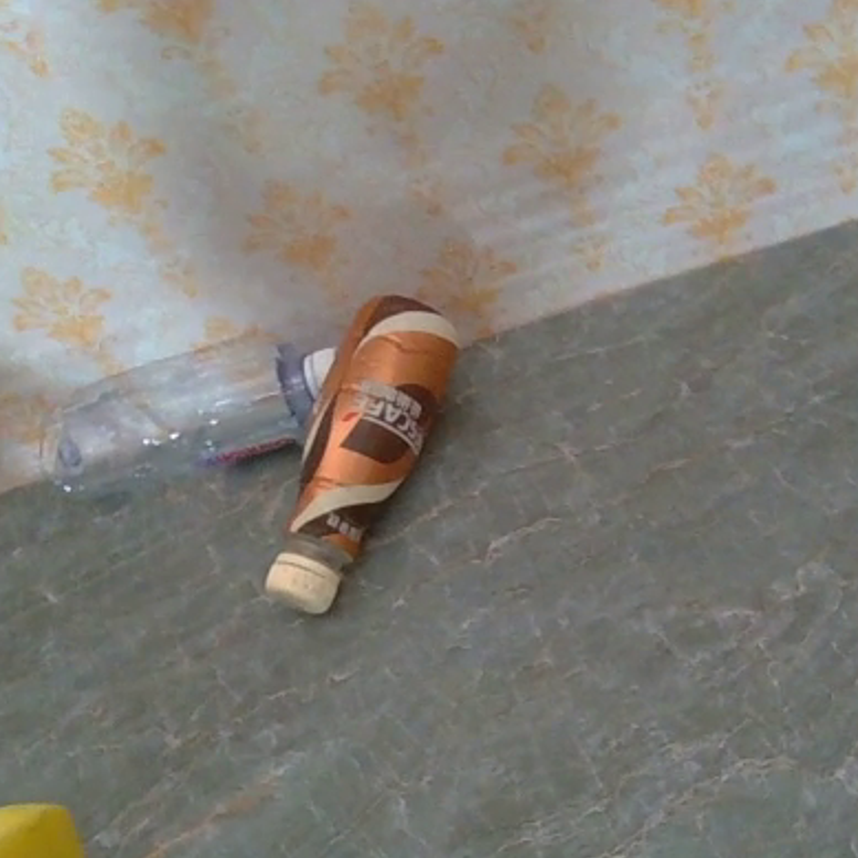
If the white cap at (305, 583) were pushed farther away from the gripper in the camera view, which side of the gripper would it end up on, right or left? left
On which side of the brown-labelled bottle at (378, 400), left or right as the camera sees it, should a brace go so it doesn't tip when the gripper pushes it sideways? left
